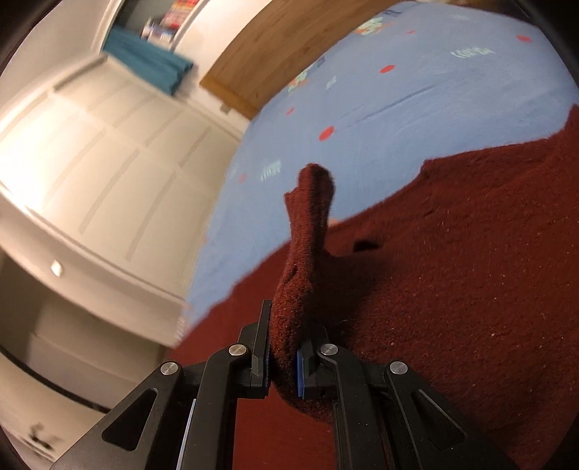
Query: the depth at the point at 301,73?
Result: 110.6 cm
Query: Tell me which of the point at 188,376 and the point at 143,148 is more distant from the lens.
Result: The point at 143,148
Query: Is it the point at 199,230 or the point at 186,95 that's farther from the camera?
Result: The point at 186,95
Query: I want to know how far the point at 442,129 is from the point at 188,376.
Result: 33.1 cm
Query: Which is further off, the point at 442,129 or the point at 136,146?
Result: The point at 136,146
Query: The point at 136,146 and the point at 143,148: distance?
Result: 4.6 cm
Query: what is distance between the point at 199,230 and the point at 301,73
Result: 119.1 cm
